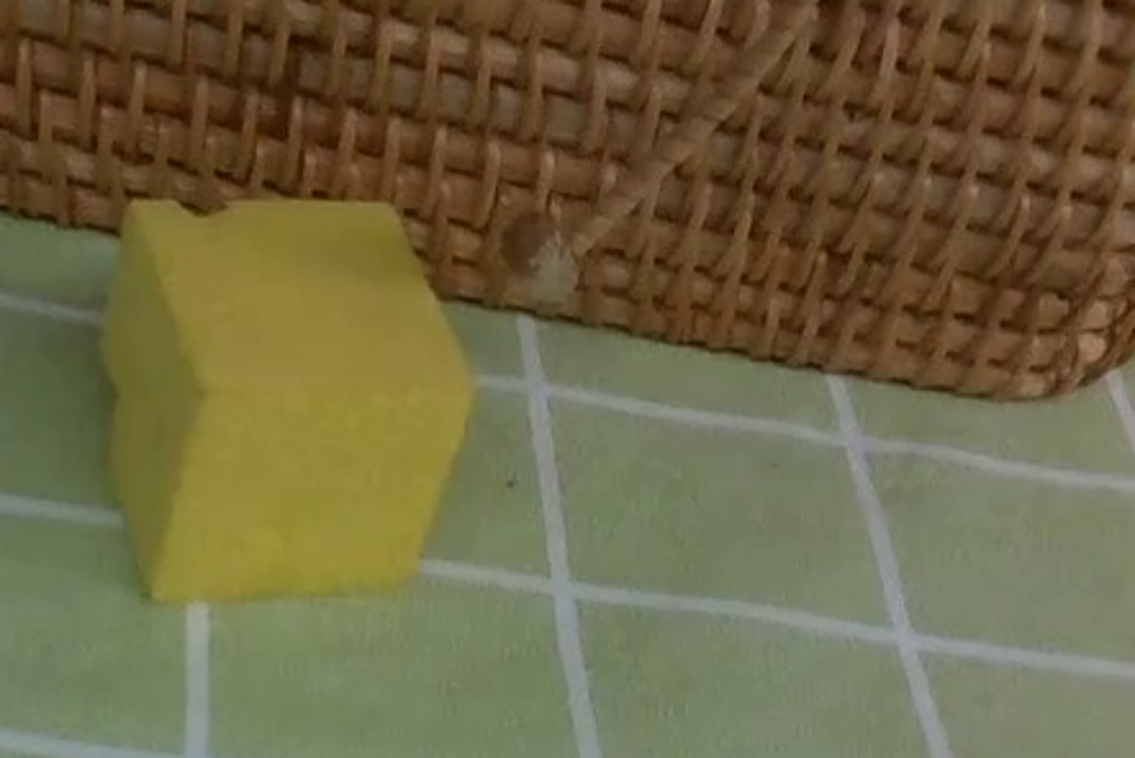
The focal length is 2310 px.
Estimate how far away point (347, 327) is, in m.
0.272
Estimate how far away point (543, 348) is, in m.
0.342
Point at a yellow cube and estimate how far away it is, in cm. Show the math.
Position in the image: (276, 343)
Endpoints: (284, 201), (292, 594)
Size in the image = sqrt((292 - 284)^2 + (594 - 201)^2) = 393 px
Actual size: about 4.8 cm
Depth = focal length * actual size / size in the image = 2310 * 4.8 / 393 = 28.2 cm
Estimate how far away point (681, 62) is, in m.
0.300
